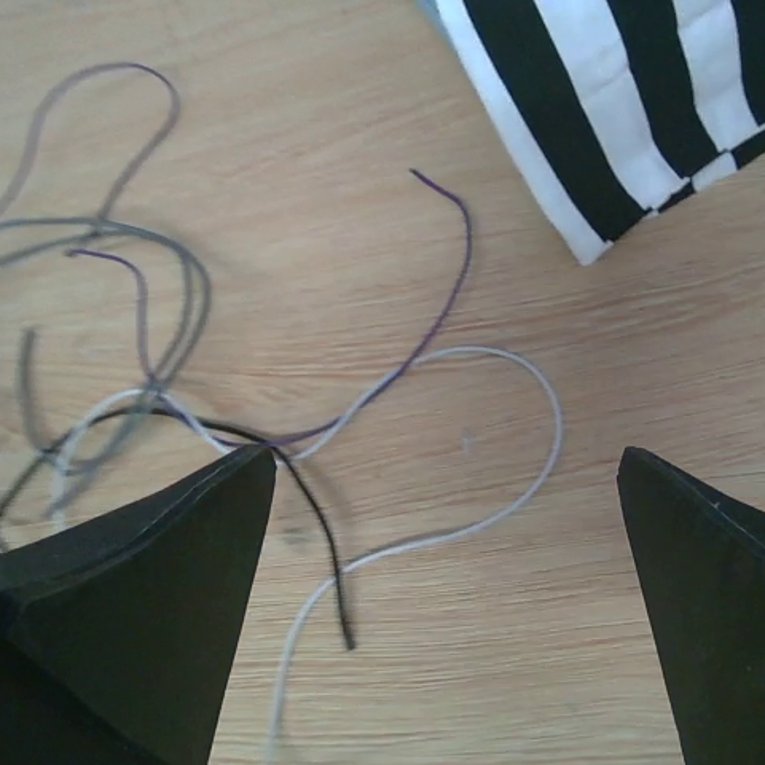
<question>Sideways move to line up with the cloth at x=625, y=104, please. (in cm)</question>
<answer>right 6.2cm</answer>
<question>remaining end effector advance to the cloth at x=625, y=104? (in cm)</question>
<answer>~13.5cm</answer>
